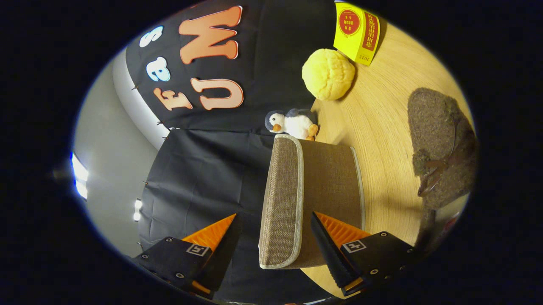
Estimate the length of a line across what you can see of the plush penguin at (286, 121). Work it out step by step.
Physical size ≈ 20.0 cm
Edge pixels: (265, 119), (317, 125)
Size in pixels = sqrt((317 - 265)^2 + (125 - 119)^2) = 52 px
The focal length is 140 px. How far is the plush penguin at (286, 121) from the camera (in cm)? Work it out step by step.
Distance = focal length * physical size / size in pixels = 140 * 20.0 / 52 = 53.8 cm
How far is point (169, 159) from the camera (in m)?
0.96
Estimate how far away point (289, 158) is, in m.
0.21
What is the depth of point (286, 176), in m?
0.20
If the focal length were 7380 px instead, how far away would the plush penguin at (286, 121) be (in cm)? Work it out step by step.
Distance = focal length * physical size / size in pixels = 7380 * 20.0 / 52 = 2838.5 cm
